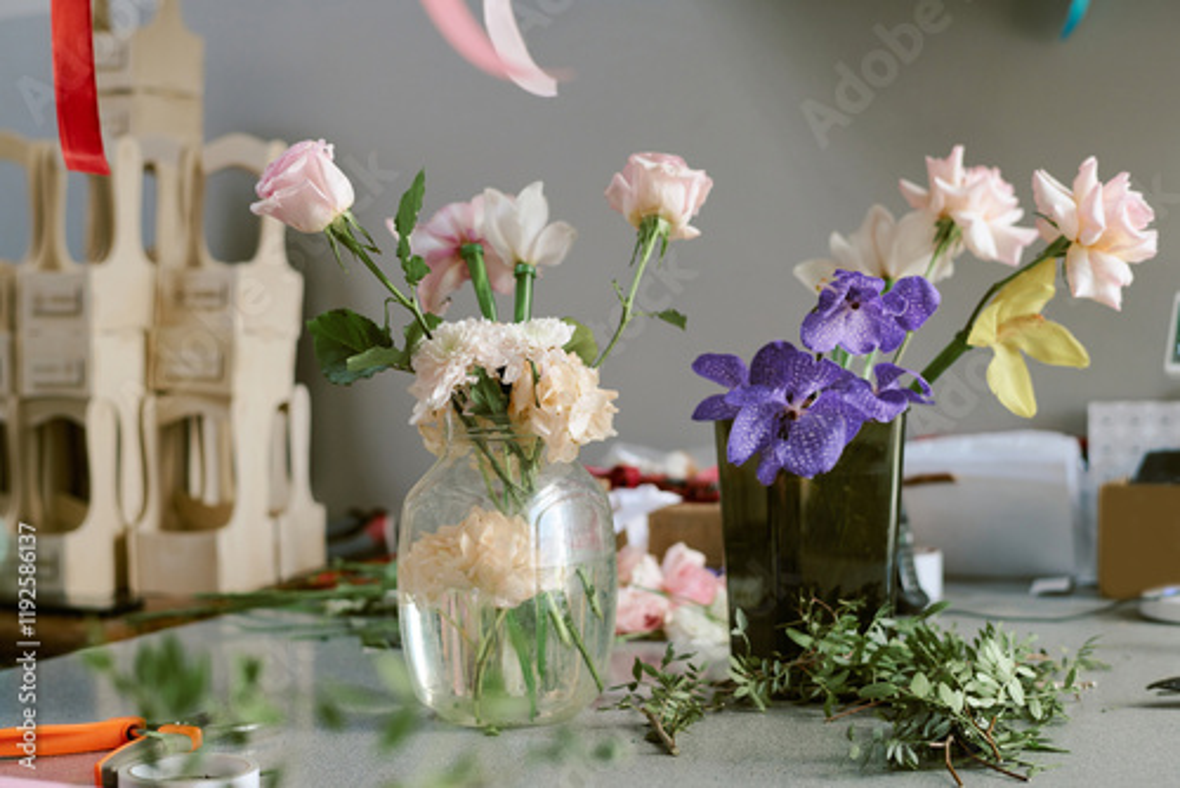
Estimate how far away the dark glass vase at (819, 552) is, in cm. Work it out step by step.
Endpoints: (901, 421), (752, 654)
Physical size ~ 19.1 cm
Size in pixels = sqrt((901 - 752)**2 + (654 - 421)**2) = 277 px
Focal length ~ 1200 px
Depth = focal length * physical size / size in pixels = 1200 * 19.1 / 277 = 82.7 cm
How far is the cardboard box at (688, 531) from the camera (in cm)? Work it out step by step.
Endpoints: (648, 537), (723, 537)
Physical size ~ 7.7 cm
Size in pixels = 723 - 648 = 75 px
Depth = focal length * physical size / size in pixels = 1200 * 7.7 / 75 = 123.2 cm
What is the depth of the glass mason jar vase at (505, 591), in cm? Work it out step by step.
Endpoints: (505, 426), (505, 726)
Physical size ~ 19.1 cm
Size in pixels = 726 - 426 = 300 px
Depth = focal length * physical size / size in pixels = 1200 * 19.1 / 300 = 76.4 cm
